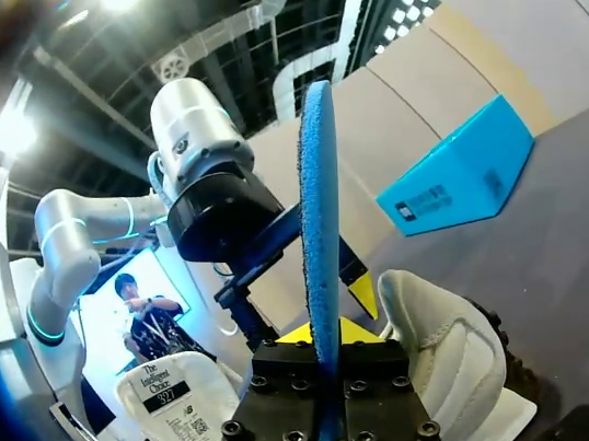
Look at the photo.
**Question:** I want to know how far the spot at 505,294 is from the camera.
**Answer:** About 13.9 centimeters from the camera.

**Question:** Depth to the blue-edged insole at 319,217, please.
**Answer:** 6.3 centimeters.

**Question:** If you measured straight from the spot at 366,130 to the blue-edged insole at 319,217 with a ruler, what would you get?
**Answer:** Approximately 195.7 centimeters.

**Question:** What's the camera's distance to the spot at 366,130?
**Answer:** 177.1 centimeters or so.

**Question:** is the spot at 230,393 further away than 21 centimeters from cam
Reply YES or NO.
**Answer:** NO

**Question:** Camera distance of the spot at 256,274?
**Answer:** About 20.1 centimeters.

